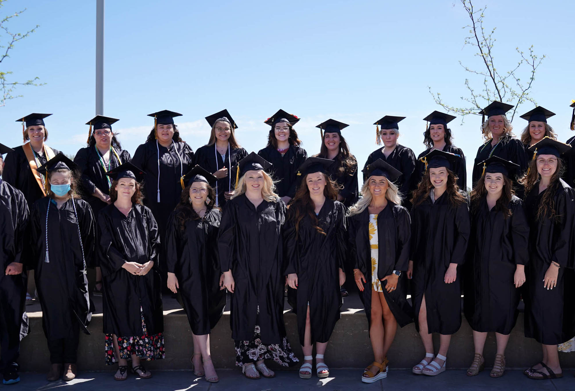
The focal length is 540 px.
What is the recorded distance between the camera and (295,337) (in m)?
5.12

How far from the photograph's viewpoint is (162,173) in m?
5.93

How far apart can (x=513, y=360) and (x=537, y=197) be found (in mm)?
1563

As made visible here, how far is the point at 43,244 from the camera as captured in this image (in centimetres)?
492

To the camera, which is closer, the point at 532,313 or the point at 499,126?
the point at 532,313

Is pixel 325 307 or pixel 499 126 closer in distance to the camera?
pixel 325 307

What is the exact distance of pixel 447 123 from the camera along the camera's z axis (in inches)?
226

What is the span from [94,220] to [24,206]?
0.64 m

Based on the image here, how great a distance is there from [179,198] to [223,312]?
1401 millimetres

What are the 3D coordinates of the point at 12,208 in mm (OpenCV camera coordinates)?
(-2470, 116, 5044)

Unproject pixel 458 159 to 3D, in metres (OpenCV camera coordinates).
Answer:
(1.83, -0.39, 5.65)

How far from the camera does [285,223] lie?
4856 mm

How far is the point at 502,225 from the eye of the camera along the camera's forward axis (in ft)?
14.8

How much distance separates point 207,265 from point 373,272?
1.49 m

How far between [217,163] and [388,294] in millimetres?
2419

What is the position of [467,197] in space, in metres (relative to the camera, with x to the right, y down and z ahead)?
(1.63, 0.02, 4.79)

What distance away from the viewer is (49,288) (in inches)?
193

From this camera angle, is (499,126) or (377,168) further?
(499,126)

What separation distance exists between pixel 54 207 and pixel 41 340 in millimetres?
1316

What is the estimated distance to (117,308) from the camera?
482 cm

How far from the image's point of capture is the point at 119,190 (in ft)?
16.0
